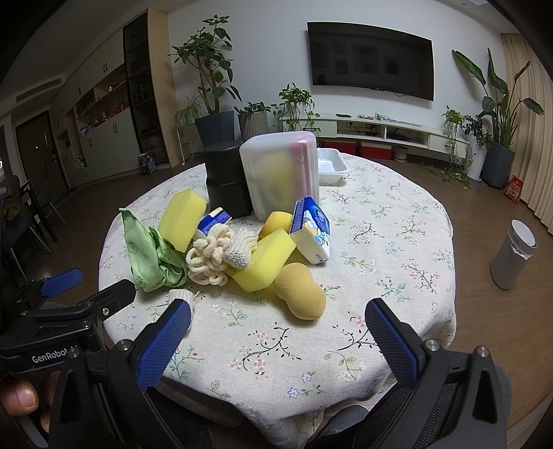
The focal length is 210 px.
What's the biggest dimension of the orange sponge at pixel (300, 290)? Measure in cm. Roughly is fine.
6 cm
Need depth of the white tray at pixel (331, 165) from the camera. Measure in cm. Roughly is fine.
50 cm
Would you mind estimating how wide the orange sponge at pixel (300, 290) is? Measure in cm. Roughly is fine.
3 cm
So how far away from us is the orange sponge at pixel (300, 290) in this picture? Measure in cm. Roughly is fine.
18 cm
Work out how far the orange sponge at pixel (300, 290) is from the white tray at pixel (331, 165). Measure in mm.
410 mm
